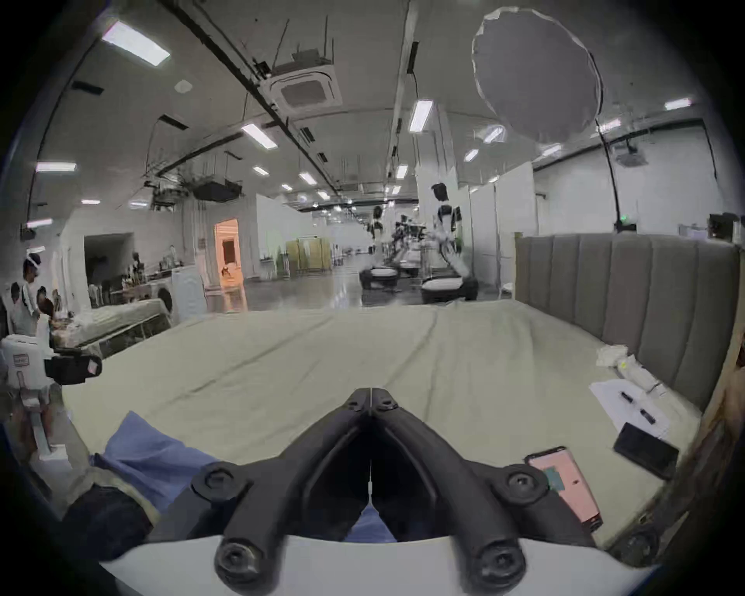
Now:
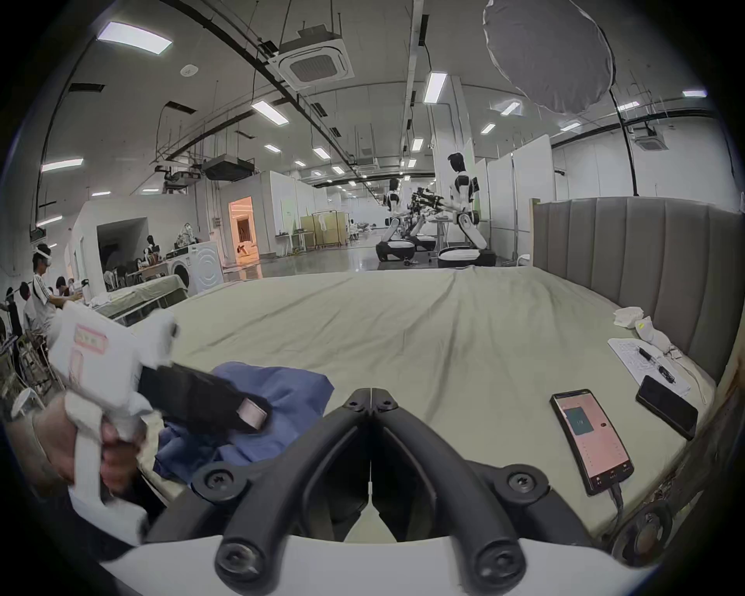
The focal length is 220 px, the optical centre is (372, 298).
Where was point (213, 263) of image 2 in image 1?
[197, 288]
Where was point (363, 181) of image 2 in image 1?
[348, 206]
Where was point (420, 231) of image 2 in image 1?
[403, 258]
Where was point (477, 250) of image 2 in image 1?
[460, 279]
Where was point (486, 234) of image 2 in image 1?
[469, 262]
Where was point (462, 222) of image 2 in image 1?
[445, 251]
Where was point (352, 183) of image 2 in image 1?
[337, 208]
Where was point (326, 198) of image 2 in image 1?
[311, 222]
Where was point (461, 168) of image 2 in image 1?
[444, 197]
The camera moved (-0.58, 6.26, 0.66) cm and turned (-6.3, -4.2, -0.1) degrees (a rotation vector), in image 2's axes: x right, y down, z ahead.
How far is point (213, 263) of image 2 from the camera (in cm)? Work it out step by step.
In image 1: (197, 288)
Lens distortion: too large to triangulate
Estimated depth ≈ 252.4 cm
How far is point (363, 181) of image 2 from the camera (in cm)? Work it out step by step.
In image 1: (348, 206)
Lens distortion: too large to triangulate
Estimated depth ≈ 737.4 cm
